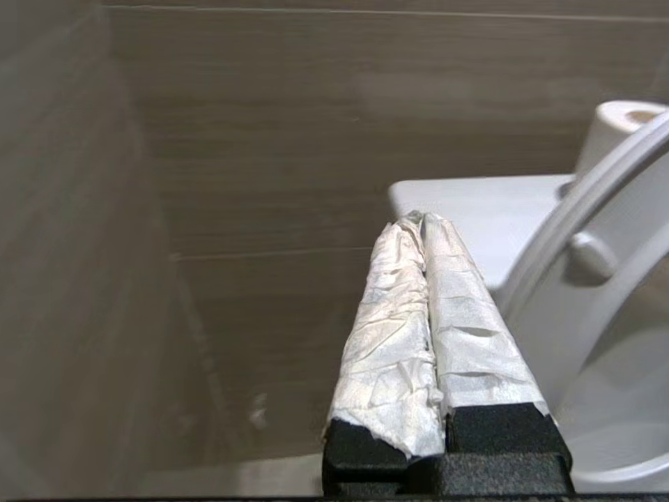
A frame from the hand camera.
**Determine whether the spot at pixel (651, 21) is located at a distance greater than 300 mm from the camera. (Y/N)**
Y

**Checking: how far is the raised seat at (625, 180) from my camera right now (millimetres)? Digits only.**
272

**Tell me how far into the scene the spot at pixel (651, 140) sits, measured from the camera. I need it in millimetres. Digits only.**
256

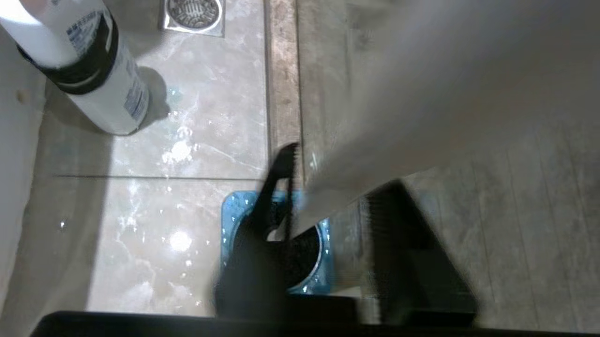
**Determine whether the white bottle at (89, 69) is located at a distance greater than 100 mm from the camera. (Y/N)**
Y

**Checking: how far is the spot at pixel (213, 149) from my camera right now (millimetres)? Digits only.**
452

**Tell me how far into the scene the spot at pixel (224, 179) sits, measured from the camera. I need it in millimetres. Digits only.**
447

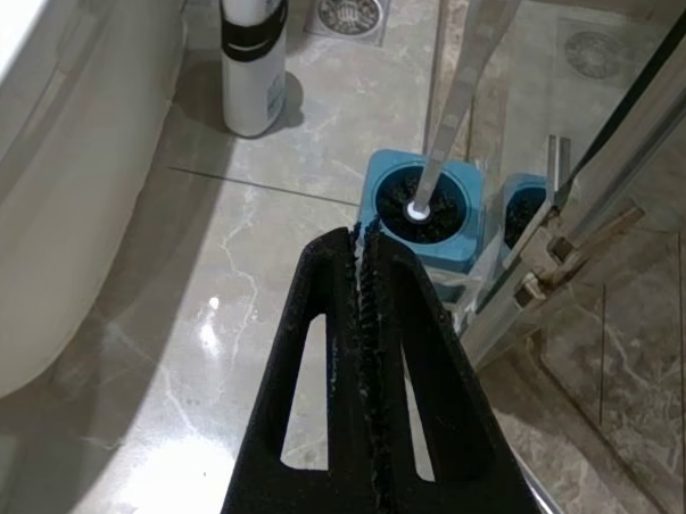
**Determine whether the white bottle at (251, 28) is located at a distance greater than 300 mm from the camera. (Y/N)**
Y

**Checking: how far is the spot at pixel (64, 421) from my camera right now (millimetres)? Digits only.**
685

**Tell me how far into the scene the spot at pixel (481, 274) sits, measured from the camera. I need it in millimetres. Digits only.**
603

